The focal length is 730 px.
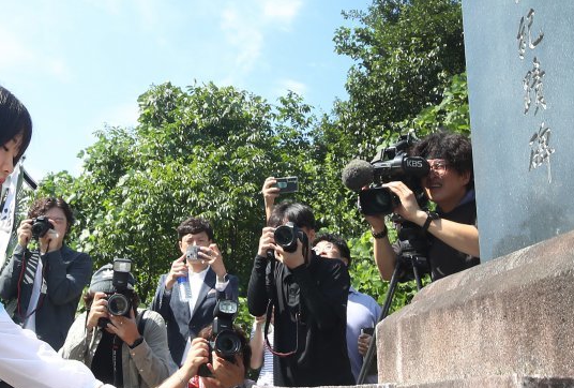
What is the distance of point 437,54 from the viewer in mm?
16206

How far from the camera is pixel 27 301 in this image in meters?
4.56

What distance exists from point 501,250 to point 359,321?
192 centimetres

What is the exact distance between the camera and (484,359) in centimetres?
218

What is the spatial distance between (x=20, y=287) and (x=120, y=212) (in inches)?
272

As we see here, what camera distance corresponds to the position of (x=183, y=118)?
17600 millimetres

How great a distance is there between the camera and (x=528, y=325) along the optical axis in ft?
6.47

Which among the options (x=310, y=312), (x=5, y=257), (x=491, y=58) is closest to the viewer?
(x=491, y=58)

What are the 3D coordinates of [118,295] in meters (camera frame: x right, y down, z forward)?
(-0.87, 0.51, 3.73)

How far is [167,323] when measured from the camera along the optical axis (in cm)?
524

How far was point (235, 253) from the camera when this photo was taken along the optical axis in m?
12.4

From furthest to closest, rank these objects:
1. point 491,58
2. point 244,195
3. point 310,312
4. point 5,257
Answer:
point 244,195, point 5,257, point 310,312, point 491,58

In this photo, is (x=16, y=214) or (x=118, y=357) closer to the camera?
(x=118, y=357)

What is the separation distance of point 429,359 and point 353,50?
1693 cm

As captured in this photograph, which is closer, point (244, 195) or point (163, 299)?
point (163, 299)

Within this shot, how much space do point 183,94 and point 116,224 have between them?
330 inches

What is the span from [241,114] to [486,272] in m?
16.1

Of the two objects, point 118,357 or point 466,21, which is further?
point 118,357

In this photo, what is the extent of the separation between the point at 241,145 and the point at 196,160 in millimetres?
3829

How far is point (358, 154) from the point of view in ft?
43.8

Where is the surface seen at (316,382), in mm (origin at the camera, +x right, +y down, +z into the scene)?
(130, 926, 3824)

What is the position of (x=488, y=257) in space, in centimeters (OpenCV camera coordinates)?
(74, 23, 287)

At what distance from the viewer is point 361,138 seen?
52.2ft
